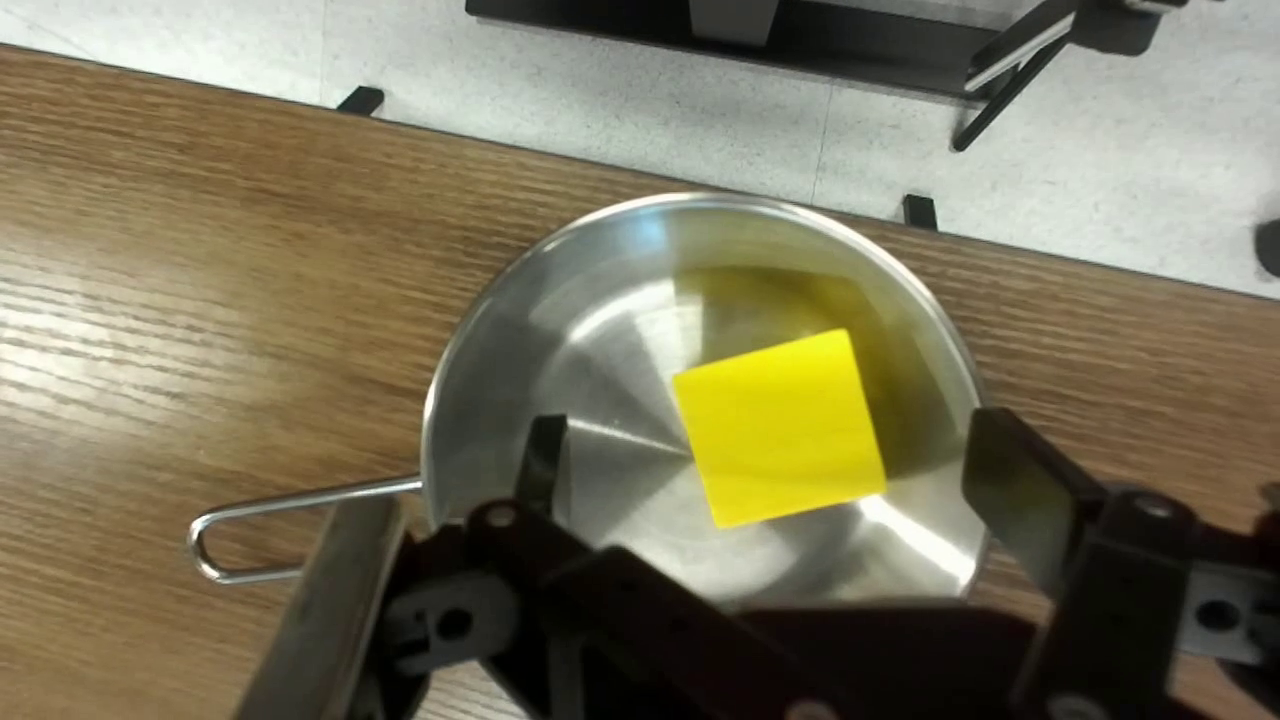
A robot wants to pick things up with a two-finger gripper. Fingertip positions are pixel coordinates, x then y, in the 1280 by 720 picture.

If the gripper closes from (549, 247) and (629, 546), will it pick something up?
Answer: No

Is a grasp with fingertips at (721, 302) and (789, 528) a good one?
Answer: Yes

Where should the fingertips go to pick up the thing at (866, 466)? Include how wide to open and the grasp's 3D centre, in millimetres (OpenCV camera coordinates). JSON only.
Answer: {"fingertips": [[654, 445], [899, 381]], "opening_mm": 64, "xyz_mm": [35, 14, 189]}

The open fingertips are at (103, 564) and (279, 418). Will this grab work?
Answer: No

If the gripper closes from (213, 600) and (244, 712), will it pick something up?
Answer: No

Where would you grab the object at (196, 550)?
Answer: [[282, 439], [325, 590]]

